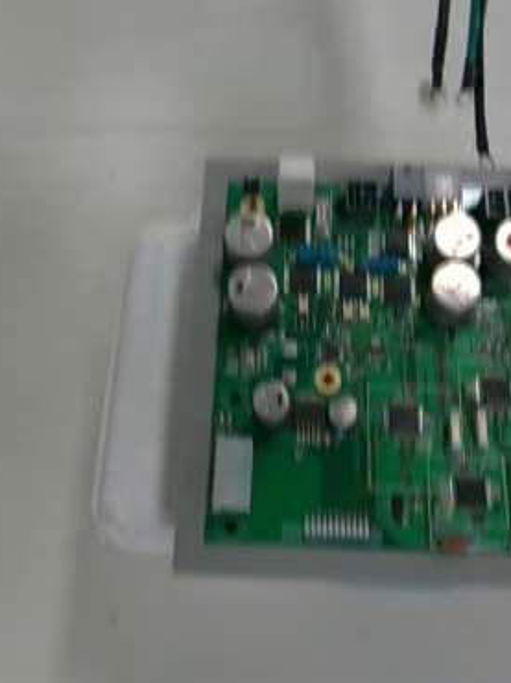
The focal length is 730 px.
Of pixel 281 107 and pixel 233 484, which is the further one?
pixel 281 107

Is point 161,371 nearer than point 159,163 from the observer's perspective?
Yes

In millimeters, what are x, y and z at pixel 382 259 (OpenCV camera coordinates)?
(48, -31, 274)

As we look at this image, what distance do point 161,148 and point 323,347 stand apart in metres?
0.253

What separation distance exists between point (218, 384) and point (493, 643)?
0.713 ft

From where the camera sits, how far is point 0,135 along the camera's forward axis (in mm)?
475

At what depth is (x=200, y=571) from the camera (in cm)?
24.1

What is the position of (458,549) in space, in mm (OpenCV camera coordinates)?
(66, 68, 236)

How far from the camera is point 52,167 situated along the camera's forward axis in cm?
46.4

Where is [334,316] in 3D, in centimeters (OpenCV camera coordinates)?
(2.9, -0.9, 26.9)

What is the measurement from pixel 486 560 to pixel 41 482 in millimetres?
245

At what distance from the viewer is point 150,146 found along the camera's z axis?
46.7cm

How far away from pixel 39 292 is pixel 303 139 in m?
0.192

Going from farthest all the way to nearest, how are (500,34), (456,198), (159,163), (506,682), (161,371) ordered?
1. (500,34)
2. (159,163)
3. (506,682)
4. (161,371)
5. (456,198)

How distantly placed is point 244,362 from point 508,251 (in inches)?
4.05

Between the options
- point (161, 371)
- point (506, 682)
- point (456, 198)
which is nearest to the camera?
point (456, 198)

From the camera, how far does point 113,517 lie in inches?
11.28

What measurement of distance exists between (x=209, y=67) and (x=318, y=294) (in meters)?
0.283

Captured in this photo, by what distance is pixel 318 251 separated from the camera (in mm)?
276

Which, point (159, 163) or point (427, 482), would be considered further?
point (159, 163)

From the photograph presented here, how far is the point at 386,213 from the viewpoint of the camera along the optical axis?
0.911 ft

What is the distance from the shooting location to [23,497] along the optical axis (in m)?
0.389

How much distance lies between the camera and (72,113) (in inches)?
18.90
